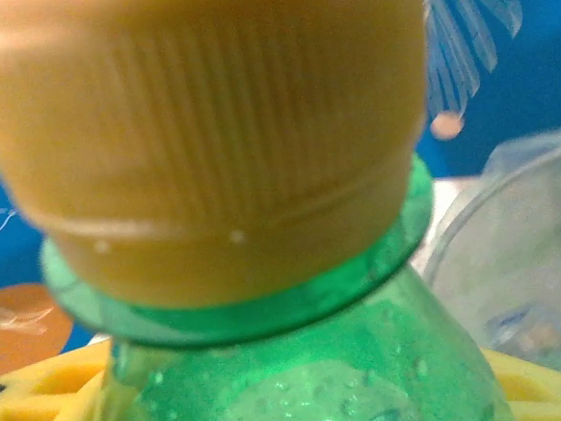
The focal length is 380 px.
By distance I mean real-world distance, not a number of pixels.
Can you estimate how far the spot at (x=13, y=271) is from the spot at (x=13, y=278)? -> 1.3 cm.
I'd like the distance from the camera to the spot at (x=517, y=321). -> 25.8 cm.
how far the spot at (x=441, y=204) from the spot at (x=517, y=321) -> 31.9 cm.
Please report the distance between the lens and the spot at (x=463, y=128). -> 45.0 cm.
Roughly how far is the spot at (x=496, y=175) from the spot at (x=29, y=327) in the actual scene? -> 73.9 cm.
Please report the distance between the lens and the spot at (x=13, y=271). -> 63.8 cm.
Give the depth of the spot at (x=441, y=204) relative to the camera. -> 55.6 cm.
